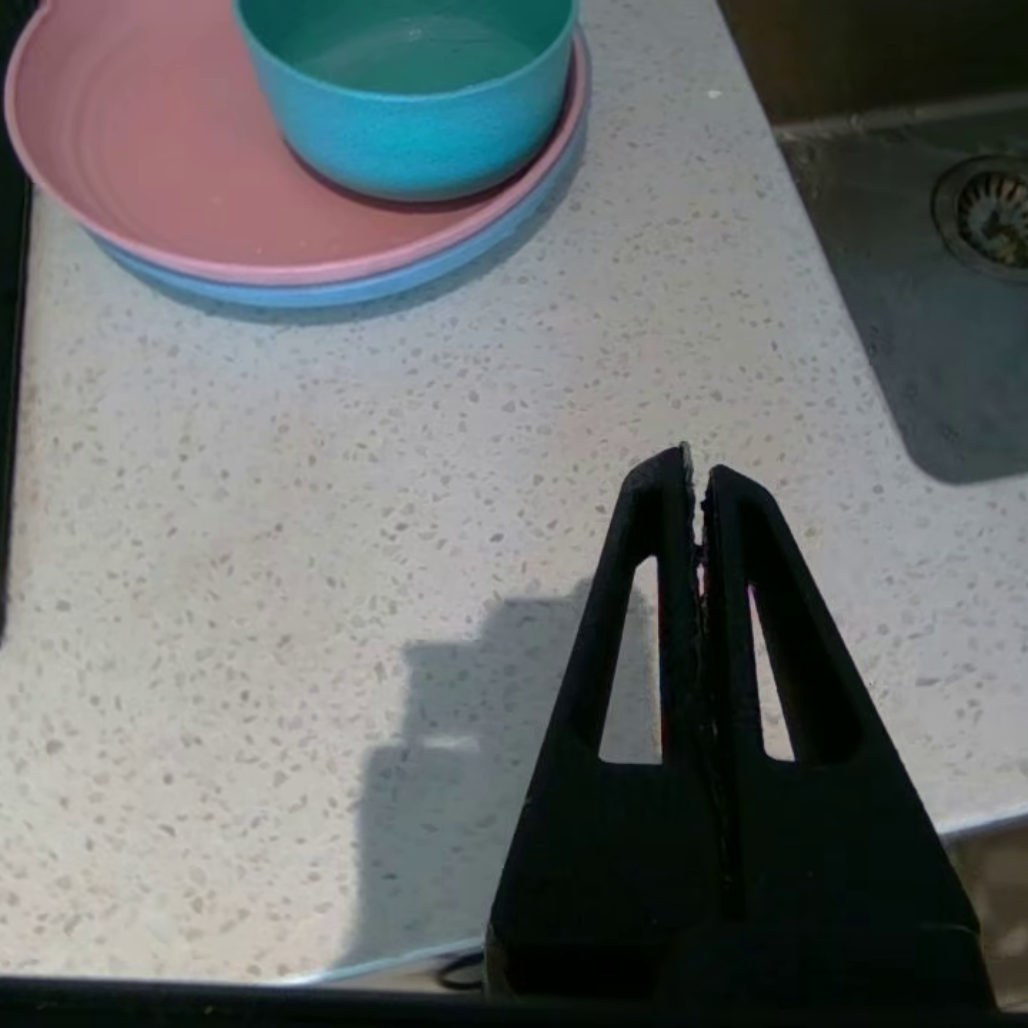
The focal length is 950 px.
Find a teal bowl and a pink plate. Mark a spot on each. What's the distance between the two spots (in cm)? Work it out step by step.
Teal bowl: at (389, 62), depth: about 36.4 cm
Pink plate: at (147, 140), depth: about 34.3 cm
Gap in the image plane: about 9.2 cm
Depth gap = 36.4 - 34.3 = 2.1 cm
Distance = sqrt(gap in the image plane^2 + depth gap^2) = sqrt(9.2^2 + 2.1^2) = 9.4 cm
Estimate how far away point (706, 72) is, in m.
0.391
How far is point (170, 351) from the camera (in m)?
0.325
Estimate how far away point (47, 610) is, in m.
0.283
